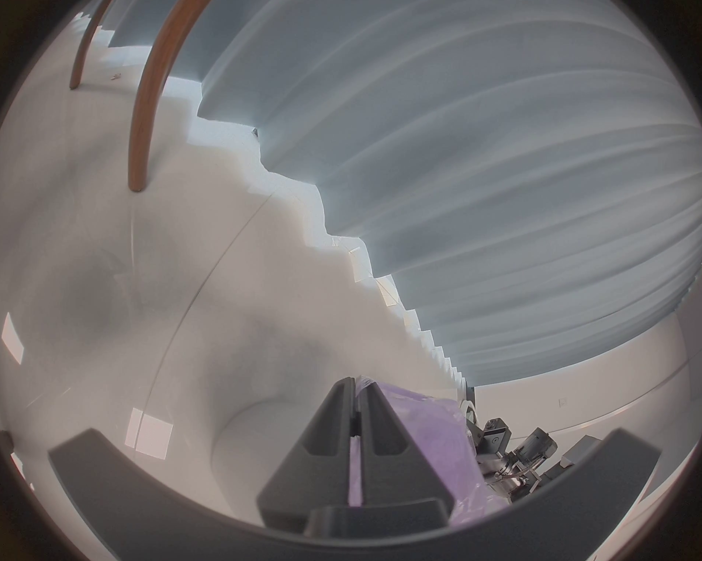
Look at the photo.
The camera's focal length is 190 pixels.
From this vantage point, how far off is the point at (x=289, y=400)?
~27.6 cm.
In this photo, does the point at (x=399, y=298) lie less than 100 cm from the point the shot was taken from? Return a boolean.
True
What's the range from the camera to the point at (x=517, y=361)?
~97.3 cm.
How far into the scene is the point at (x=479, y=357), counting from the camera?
~97.5 cm.
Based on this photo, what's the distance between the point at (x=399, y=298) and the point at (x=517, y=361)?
~107.1 cm.
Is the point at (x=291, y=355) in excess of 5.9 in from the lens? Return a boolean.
True
